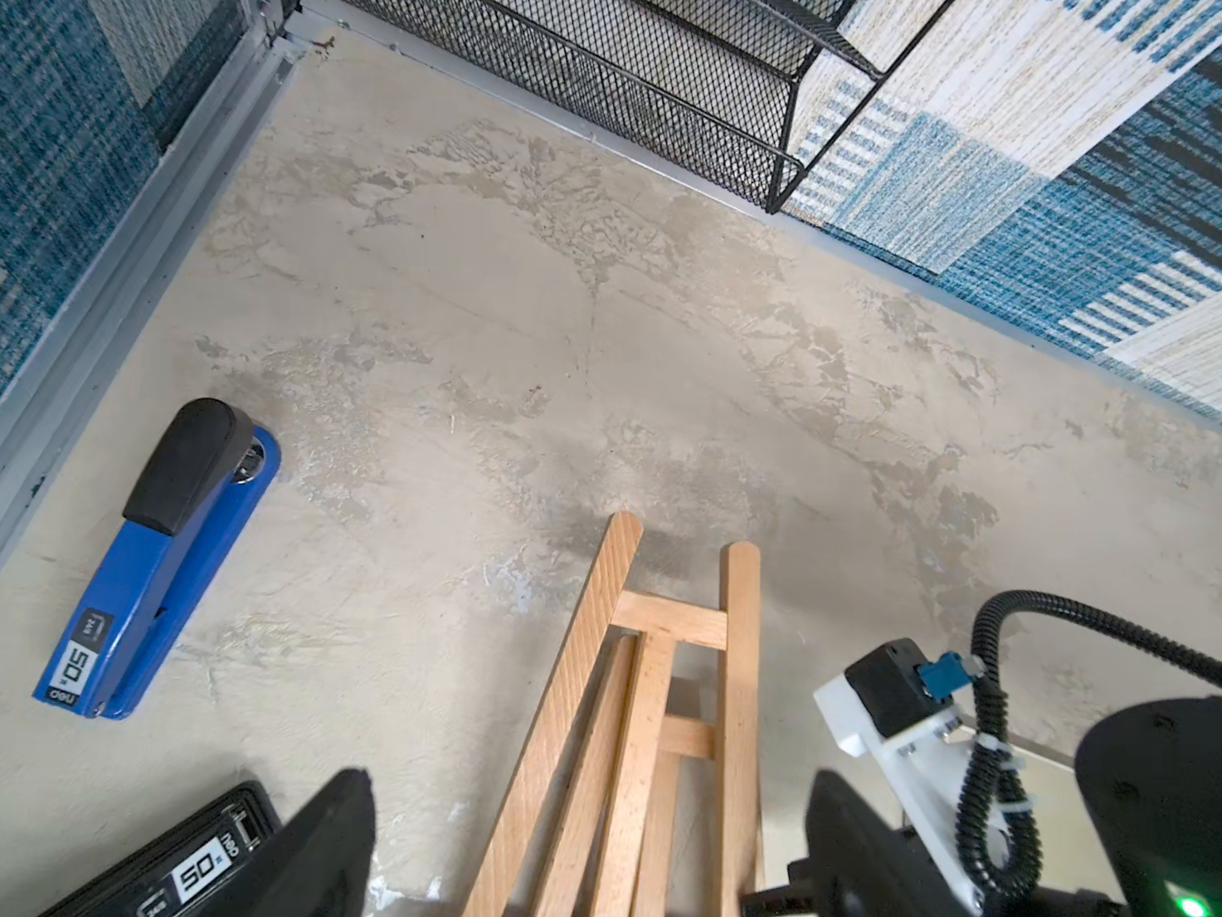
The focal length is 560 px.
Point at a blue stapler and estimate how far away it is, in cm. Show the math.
Location: (216, 458)
Opposite edges: (115, 540), (202, 592)
Span in pixels = sqrt((202 - 115)^2 + (592 - 540)^2) = 101 px
True span ≈ 5.0 cm
Depth = focal length * true span / span in pixels = 560 * 5.0 / 101 = 27.7 cm
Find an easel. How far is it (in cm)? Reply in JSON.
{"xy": [641, 741], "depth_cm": 29.4}
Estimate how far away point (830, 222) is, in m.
0.533
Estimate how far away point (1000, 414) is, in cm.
51.4
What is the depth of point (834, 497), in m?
0.433
